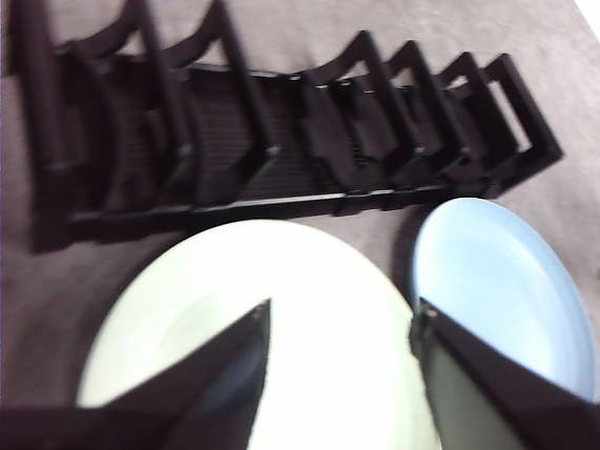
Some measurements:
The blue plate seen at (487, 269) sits 0.33 meters from the gripper's fingertips.
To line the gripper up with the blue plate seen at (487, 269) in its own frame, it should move 0.13 meters right and 0.12 meters down.
